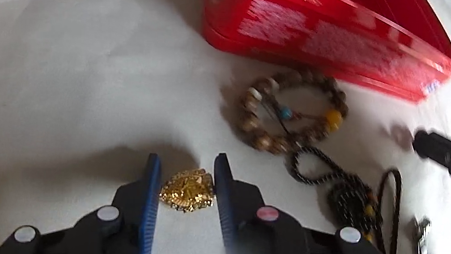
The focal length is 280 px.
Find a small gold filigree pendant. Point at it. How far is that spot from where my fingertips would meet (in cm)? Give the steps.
Where the fingertips would meet: pixel (187, 168), depth ≈ 13.1 cm
Small gold filigree pendant: pixel (187, 195), depth ≈ 11.8 cm
Ahead = object depth - fingertip depth = 11.8 - 13.1 = -1.3 cm
Right of the fingertips ≈ 0.0 cm
Down from the fingertips ≈ 0.9 cm
Distance = √(ahead² + right² + down²) = √((-1.3)² + 0.0² + 0.9²) = 1.6 cm
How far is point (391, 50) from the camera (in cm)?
15.8
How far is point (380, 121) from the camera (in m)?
0.186
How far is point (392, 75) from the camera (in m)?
0.182
